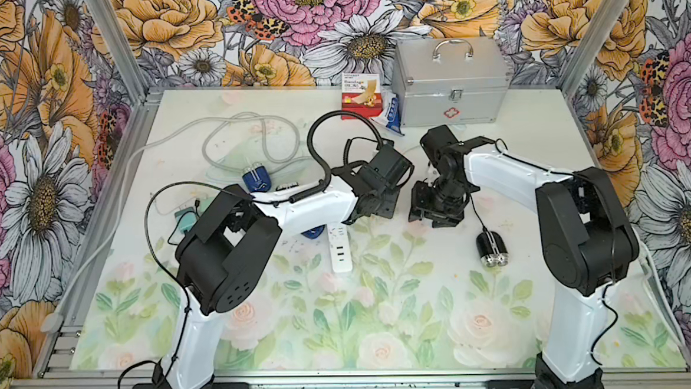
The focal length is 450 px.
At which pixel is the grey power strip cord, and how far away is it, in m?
(180, 133), 1.143 m
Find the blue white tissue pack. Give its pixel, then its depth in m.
(390, 118), 1.121 m
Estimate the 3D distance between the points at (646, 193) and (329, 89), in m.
0.802
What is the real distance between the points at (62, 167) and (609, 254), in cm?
98.1
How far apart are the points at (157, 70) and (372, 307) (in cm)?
83.9
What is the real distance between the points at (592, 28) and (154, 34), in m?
1.099
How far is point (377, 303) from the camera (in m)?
0.868
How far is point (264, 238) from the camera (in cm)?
51.0
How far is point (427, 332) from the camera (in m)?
0.840
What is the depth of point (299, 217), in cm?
58.3
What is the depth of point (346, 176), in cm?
70.3
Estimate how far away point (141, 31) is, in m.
1.138
